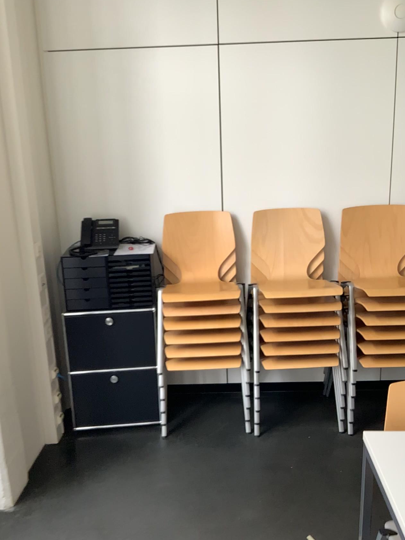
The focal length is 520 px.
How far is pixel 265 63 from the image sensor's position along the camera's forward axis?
9.54 ft

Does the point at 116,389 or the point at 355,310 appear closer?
the point at 355,310

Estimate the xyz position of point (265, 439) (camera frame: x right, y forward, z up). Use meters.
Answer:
(0.35, 2.84, -0.94)

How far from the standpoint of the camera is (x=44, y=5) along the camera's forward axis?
2861 millimetres

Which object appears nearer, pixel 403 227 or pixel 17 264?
pixel 17 264

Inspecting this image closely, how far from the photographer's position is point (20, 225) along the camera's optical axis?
2.57m

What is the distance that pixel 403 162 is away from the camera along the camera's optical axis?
3013mm

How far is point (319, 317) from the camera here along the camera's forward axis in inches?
107

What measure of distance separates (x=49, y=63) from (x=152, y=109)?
632mm

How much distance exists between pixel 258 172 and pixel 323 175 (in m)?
0.39

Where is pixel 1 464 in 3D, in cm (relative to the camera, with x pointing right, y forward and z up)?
(-90, 231, -87)

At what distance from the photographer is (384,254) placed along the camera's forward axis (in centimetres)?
302

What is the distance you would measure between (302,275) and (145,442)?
4.29 ft

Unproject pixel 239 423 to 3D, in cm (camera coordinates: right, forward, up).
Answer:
(22, 303, -90)

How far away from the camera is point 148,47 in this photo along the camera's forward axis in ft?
9.53

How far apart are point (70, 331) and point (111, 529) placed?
3.52 ft

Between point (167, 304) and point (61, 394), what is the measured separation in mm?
1028

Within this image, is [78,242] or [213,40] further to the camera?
[78,242]

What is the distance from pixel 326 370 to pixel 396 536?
1253mm

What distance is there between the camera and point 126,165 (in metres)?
3.07

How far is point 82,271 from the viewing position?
2873 millimetres
